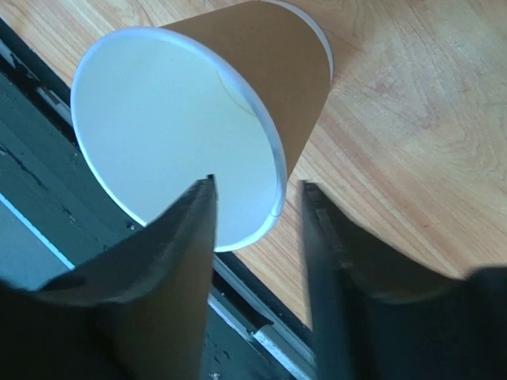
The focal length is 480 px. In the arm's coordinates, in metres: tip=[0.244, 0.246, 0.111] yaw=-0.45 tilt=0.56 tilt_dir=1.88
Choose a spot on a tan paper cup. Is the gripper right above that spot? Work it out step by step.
Tan paper cup: pixel (215, 127)
Spot straight below the gripper: (319, 109)
Offset right in the picture: about -0.042 m
Offset up in the picture: about -0.008 m
Picture right, in the arm's axes = (cos(yaw), sin(yaw)) = (cos(-0.45), sin(-0.45)) = (0.900, -0.435)
Picture up, in the arm's axes = (-sin(yaw), cos(yaw)) = (0.435, 0.900)
Move = offset right * picture right + offset up * picture up = -0.042 * (0.900, -0.435) + (-0.008) * (0.435, 0.900) = (-0.041, 0.011) m
New position = tip + move = (0.244, 0.246) + (-0.041, 0.011) = (0.203, 0.257) m
Length of the move = sqrt((-0.041)^2 + 0.011^2) = 0.042 m
Lined up (within 0.02 m)? 0.042 >= 0.02, so no
